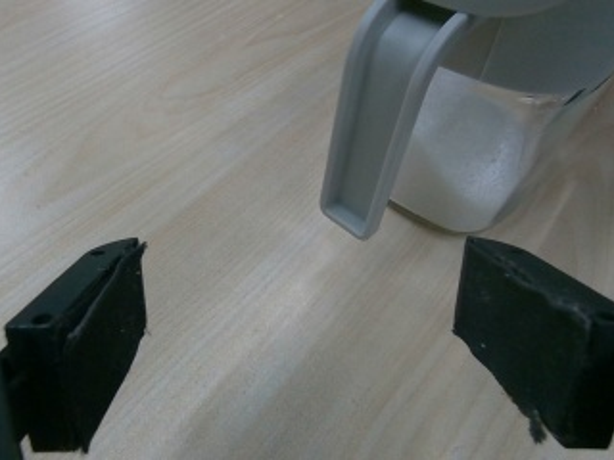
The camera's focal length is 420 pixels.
How much distance lies between the spot at pixel column 296, row 200 and the spot at pixel column 373, row 437, point to point?
a) 56 millimetres b) 100 millimetres
Answer: b
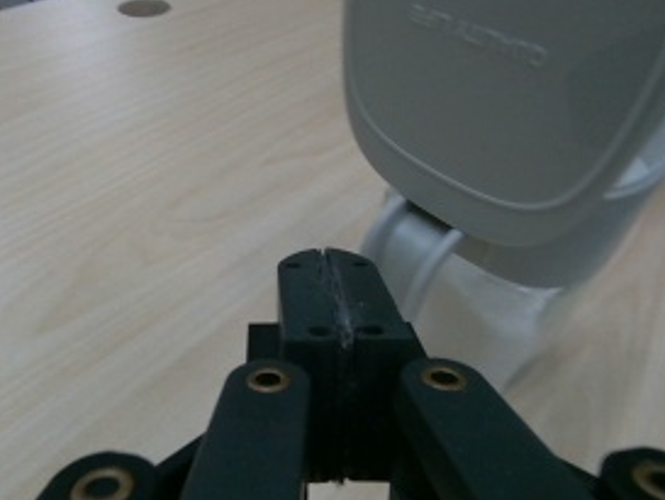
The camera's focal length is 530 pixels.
How much distance lies between the spot at pixel column 242, row 67 and the spot at pixel column 303, row 37, point to point?
a) 81 millimetres b) 776 millimetres c) 366 millimetres d) 173 millimetres
Answer: a
